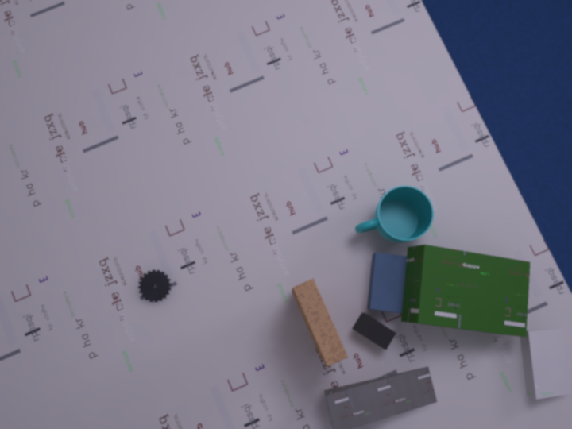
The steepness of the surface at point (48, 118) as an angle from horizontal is 0°.
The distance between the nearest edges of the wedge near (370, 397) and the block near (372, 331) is 3 centimeters.
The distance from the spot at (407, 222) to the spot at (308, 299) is 22 centimeters.
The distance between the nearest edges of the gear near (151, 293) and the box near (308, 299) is 16 centimeters.
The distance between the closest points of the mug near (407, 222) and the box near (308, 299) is 9 centimeters.
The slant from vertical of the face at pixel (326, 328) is 90°.
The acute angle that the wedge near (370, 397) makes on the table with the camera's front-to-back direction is 78°.
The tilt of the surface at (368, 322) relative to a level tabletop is 0°.
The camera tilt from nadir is 10°.
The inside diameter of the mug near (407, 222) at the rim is 7 centimeters.
